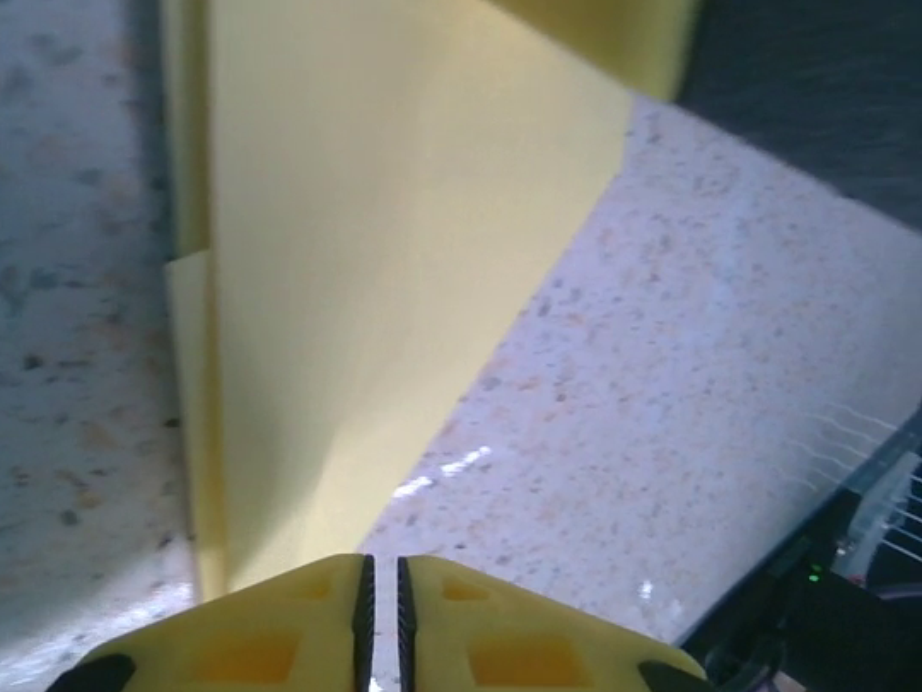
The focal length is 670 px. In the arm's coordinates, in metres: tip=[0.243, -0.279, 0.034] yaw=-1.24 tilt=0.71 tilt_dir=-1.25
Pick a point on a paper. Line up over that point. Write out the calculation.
Paper: pixel (362, 274)
Where the gripper would land: (291, 497)
Offset right in the picture: about 0.016 m
Offset up in the picture: about 0.036 m
Picture right, in the arm's axes = (cos(yaw), sin(yaw)) = (cos(-1.24), sin(-1.24)) = (0.325, -0.946)
Picture up, in the arm's axes = (-sin(yaw), cos(yaw)) = (0.946, 0.325)
Move = offset right * picture right + offset up * picture up = 0.016 * (0.325, -0.946) + 0.036 * (0.946, 0.325) = (0.039, -0.003) m
Goal = tip + move = (0.243, -0.279) + (0.039, -0.003) = (0.282, -0.282) m
Distance to move = sqrt(0.039^2 + (-0.003)^2) = 0.039 m
Already lined up (within 0.02 m)? 0.039 >= 0.02, so no
